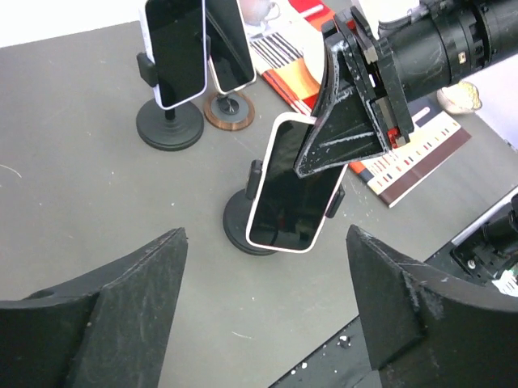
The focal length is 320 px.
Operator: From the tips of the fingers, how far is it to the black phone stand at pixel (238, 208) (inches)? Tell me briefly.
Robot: Looks like 13 inches.
